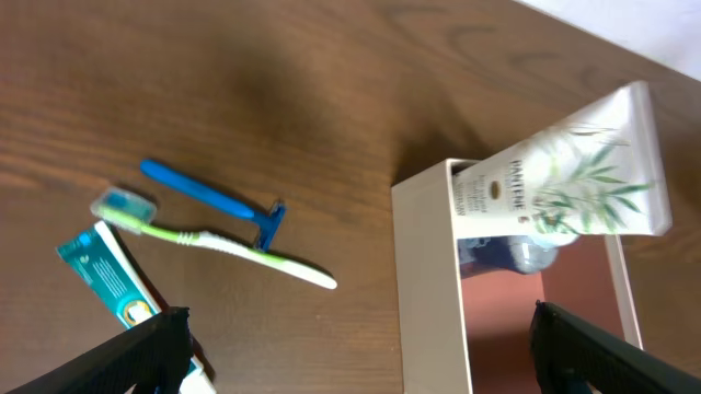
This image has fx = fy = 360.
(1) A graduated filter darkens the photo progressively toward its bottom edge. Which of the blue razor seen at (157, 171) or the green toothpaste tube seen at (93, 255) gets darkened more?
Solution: The green toothpaste tube
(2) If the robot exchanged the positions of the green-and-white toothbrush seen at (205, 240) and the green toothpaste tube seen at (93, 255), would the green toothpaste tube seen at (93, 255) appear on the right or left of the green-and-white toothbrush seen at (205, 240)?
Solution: Right
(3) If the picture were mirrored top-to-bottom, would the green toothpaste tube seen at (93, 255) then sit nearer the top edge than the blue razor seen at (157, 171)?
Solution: Yes
